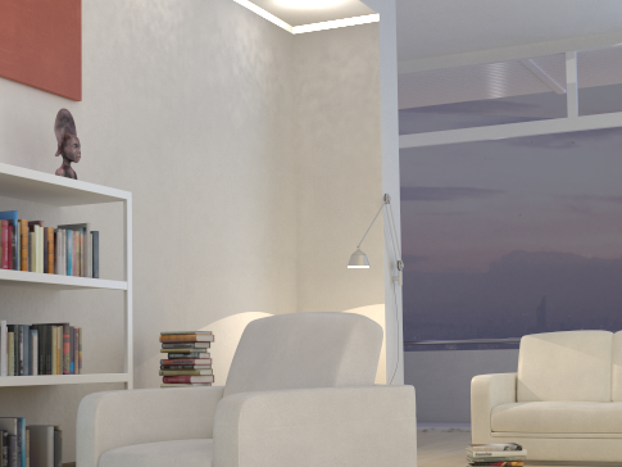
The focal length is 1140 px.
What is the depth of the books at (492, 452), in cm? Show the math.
Edge pixels: (466, 452), (526, 451)
True span ~ 35.8 cm
Apparent span = sqrt((526 - 466)**2 + (452 - 451)**2) = 60 px
Depth = focal length * true span / apparent span = 1140 * 35.8 / 60 = 680.2 cm
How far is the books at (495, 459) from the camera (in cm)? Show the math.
Edge pixels: (466, 458), (525, 457)
True span ~ 34.9 cm
Apparent span = sqrt((525 - 466)**2 + (458 - 457)**2) = 59 px
Depth = focal length * true span / apparent span = 1140 * 34.9 / 59 = 674.3 cm
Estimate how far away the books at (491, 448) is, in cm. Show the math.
Edge pixels: (467, 450), (522, 447)
True span ~ 33.0 cm
Apparent span = sqrt((522 - 467)**2 + (450 - 447)**2) = 55 px
Depth = focal length * true span / apparent span = 1140 * 33.0 / 55 = 684.0 cm
